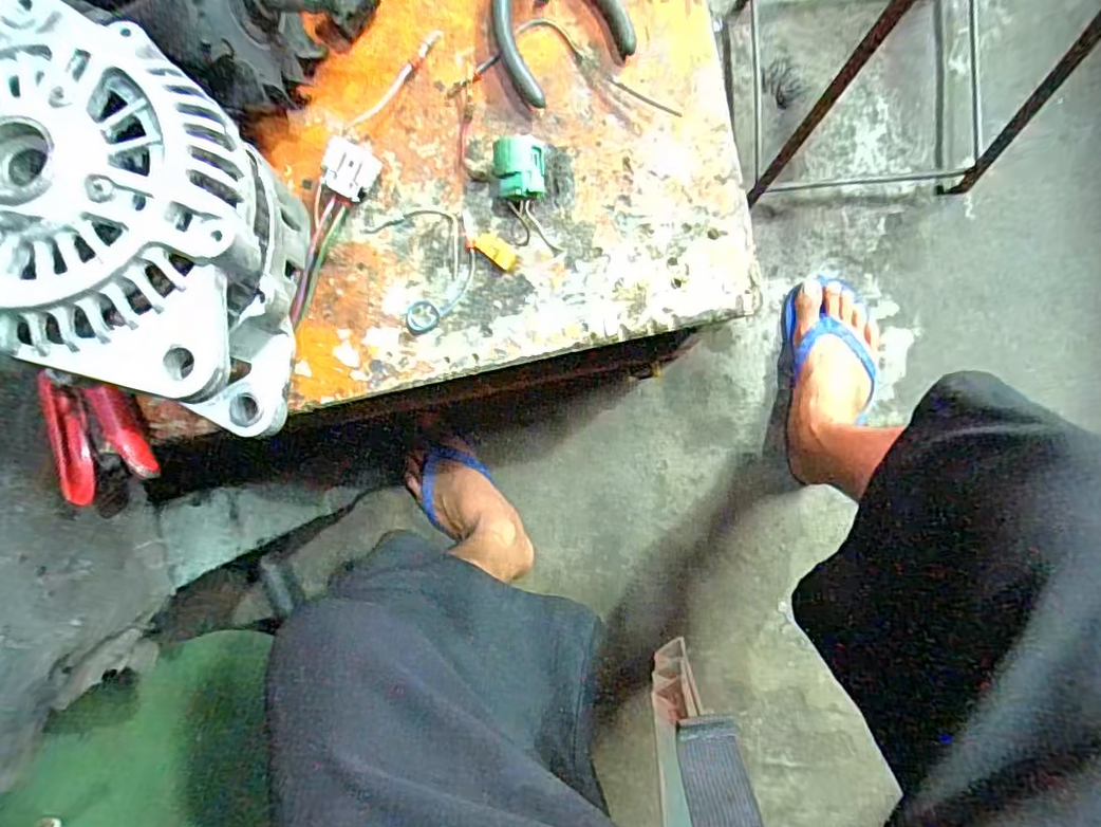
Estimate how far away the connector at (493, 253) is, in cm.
33.0
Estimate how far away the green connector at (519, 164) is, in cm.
31.8
